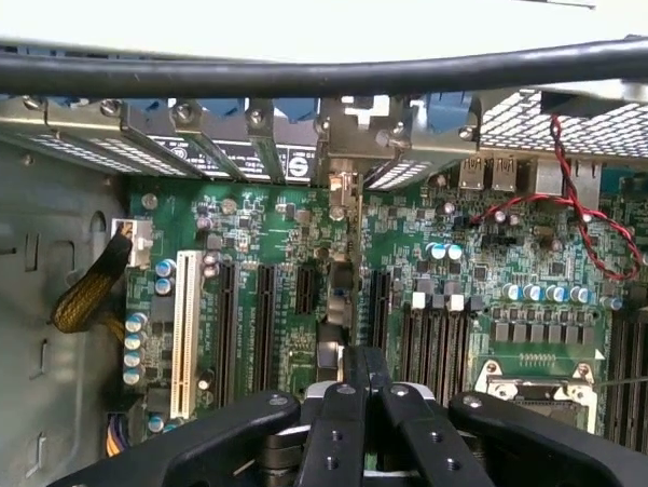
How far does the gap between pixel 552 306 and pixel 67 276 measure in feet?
0.825

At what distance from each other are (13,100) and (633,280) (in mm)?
301

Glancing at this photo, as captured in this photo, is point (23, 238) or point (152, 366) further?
point (152, 366)

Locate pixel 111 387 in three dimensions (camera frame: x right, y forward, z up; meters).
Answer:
(-0.116, 0.231, -0.078)

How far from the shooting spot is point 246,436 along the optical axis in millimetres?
95

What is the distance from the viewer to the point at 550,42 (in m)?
0.083

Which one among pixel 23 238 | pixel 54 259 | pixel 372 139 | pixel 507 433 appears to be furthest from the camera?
pixel 54 259

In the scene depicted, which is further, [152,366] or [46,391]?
[152,366]

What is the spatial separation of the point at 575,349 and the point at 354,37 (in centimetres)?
23.6

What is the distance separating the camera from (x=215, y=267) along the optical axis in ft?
0.737

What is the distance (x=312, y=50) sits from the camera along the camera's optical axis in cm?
8.0

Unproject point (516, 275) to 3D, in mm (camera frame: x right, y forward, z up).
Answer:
(110, 239, -18)

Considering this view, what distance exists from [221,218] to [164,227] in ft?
0.101

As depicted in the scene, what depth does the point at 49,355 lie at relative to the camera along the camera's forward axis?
6.90 inches

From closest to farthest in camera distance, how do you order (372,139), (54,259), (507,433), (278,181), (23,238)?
(507,433) → (372,139) → (23,238) → (54,259) → (278,181)

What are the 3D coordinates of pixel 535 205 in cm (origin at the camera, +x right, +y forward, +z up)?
(12.0, 23.9, 2.1)

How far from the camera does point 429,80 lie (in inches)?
3.21

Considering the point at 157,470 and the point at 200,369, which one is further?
the point at 200,369

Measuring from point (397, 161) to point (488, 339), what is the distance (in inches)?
5.66

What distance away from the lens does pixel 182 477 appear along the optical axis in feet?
0.270

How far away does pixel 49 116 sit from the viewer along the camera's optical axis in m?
0.118

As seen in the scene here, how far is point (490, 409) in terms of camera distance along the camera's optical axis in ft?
0.337

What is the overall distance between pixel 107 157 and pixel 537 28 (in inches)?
6.08
